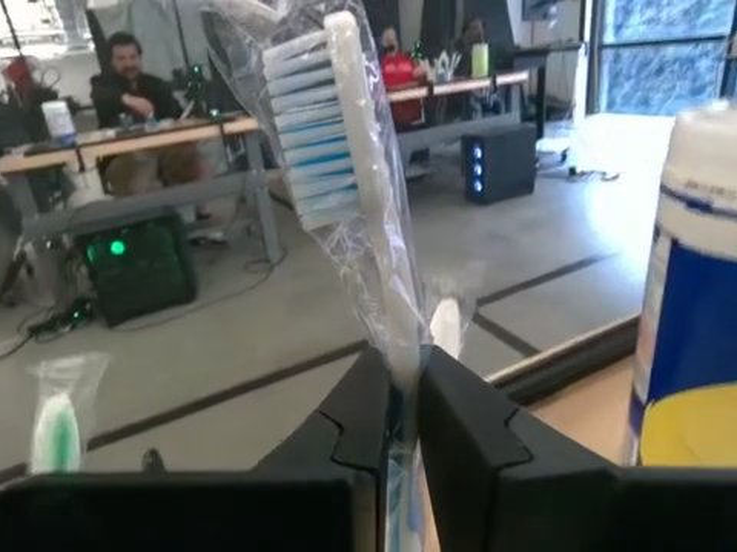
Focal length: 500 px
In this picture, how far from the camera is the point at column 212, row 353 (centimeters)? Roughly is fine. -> 226 cm
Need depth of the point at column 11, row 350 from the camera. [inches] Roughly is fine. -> 98 in
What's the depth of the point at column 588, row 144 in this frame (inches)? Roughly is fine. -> 179 in
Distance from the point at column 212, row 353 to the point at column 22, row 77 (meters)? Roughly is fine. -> 2.06 m
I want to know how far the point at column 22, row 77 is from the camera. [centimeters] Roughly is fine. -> 282 cm
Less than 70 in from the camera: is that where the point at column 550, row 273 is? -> no
